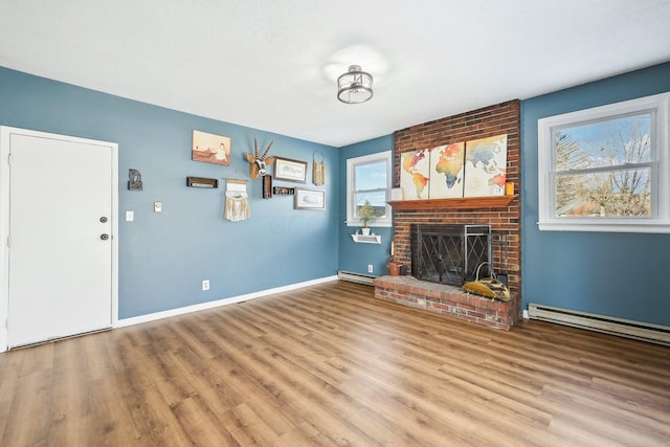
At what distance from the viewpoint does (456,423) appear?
1.61m

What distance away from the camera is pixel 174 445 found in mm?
1458

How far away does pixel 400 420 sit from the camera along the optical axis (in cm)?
164

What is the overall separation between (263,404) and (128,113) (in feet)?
11.0

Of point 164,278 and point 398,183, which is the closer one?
point 164,278

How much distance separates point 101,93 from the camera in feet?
10.1

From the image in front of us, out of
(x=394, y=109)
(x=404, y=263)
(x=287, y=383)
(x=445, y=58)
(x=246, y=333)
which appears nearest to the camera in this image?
(x=287, y=383)

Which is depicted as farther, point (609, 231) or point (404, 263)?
point (404, 263)

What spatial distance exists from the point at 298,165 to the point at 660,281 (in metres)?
4.46

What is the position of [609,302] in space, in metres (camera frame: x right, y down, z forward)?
(2.72, 0.78, 2.84)

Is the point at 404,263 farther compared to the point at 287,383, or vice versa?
the point at 404,263

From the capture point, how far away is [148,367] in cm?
226

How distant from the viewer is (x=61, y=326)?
282 cm

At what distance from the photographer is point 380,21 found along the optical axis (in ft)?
6.59

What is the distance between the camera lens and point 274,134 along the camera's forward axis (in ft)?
14.9

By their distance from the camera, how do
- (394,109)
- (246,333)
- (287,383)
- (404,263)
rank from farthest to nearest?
1. (404,263)
2. (394,109)
3. (246,333)
4. (287,383)

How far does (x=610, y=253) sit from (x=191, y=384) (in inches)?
154

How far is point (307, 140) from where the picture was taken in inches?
198

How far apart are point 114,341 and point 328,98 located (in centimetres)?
333

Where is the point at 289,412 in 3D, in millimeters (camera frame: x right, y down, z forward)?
(-271, 1129, 1710)

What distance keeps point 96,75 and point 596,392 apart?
4.80 metres

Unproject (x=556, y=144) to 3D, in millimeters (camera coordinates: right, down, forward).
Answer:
(2464, -874, 3193)

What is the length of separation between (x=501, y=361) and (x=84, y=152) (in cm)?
437
